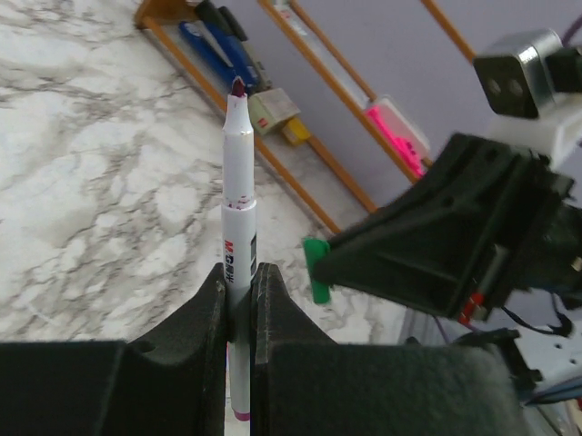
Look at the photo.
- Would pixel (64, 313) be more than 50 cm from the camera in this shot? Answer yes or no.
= No
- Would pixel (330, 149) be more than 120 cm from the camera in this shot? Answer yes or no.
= No
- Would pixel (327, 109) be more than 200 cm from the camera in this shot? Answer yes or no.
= No
